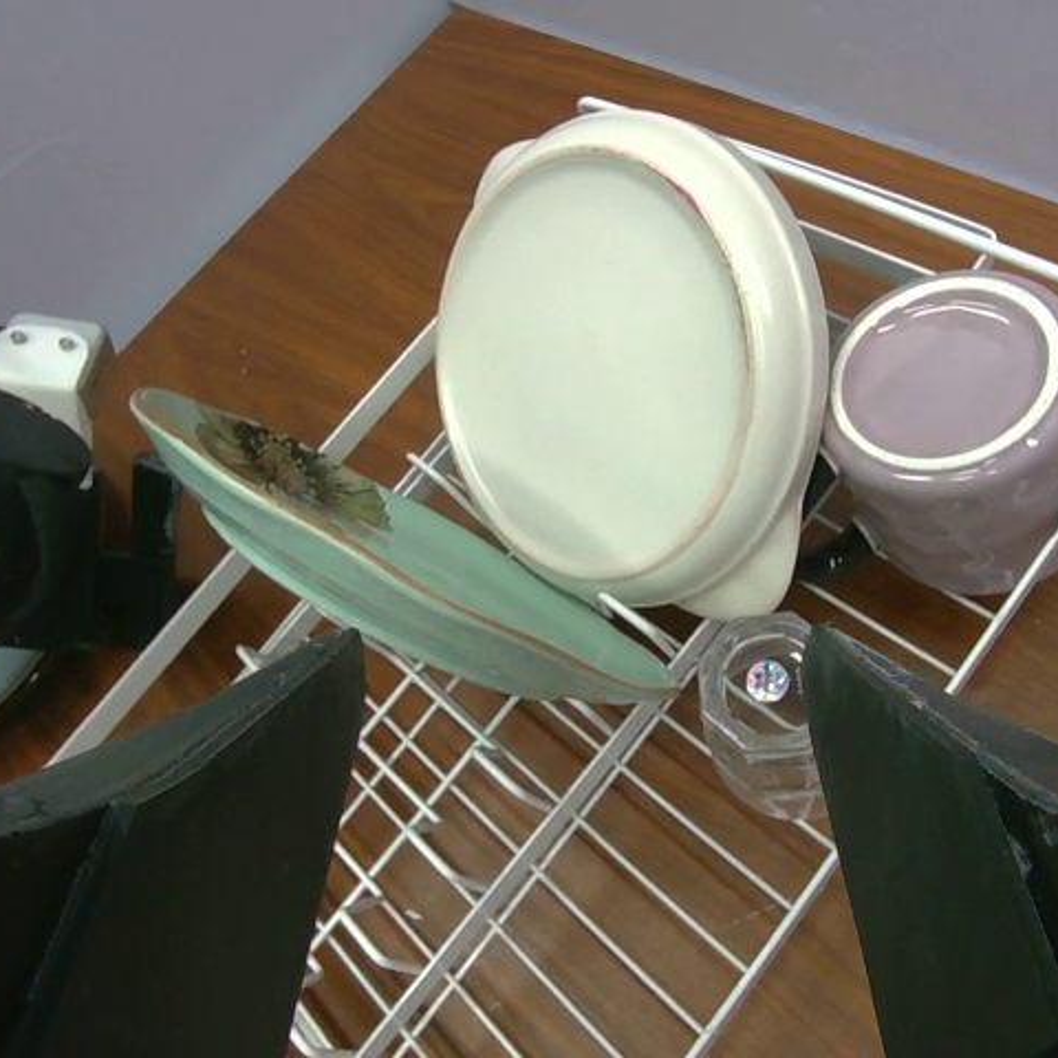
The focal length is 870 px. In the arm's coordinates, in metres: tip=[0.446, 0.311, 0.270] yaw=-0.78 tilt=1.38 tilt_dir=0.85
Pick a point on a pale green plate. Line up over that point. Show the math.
Pale green plate: pixel (378, 560)
Spot straight below the gripper: (761, 856)
Error right in the picture ≈ -0.061 m
Error up in the picture ≈ 0.040 m
Picture right, in the arm's axes = (cos(yaw), sin(yaw)) = (cos(-0.78), sin(-0.78)) = (0.711, -0.703)
Picture up, in the arm's axes = (-sin(yaw), cos(yaw)) = (0.703, 0.711)
Move = error right * picture right + error up * picture up = -0.061 * (0.711, -0.703) + 0.040 * (0.703, 0.711) = (-0.015, 0.071) m
Goal = tip + move = (0.446, 0.311) + (-0.015, 0.071) = (0.431, 0.382) m
Distance to move = sqrt((-0.015)^2 + 0.071^2) = 0.073 m
Lined up already (within 0.02 m)? 0.073 >= 0.02, so no
